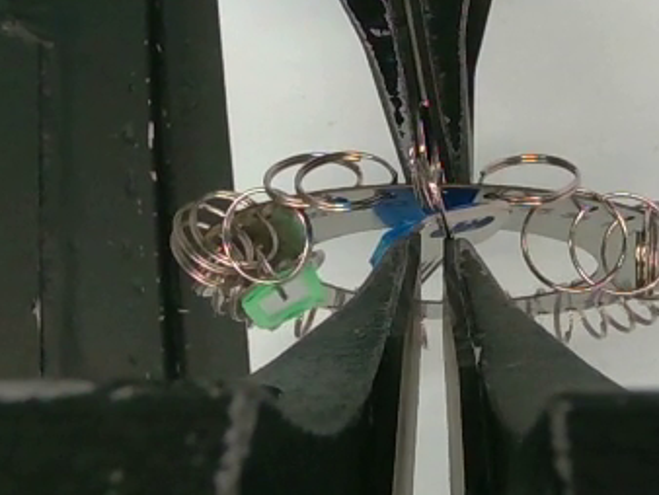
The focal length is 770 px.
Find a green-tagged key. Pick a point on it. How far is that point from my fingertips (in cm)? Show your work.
Where the fingertips would meet: pixel (431, 253), depth ≈ 14.9 cm
Green-tagged key: pixel (270, 306), depth ≈ 19.8 cm
Forward = object depth − fingertip depth = 19.8 − 14.9 = 4.9 cm
Right of the fingertips ≈ -4.2 cm
Down from the fingertips ≈ 2.0 cm
Total distance = √(forward² + right² + down²) = √(4.9² + (-4.2)² + 2.0²) = 6.8 cm
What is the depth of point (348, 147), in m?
0.436
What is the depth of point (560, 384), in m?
0.080
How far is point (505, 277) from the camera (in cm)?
41.8
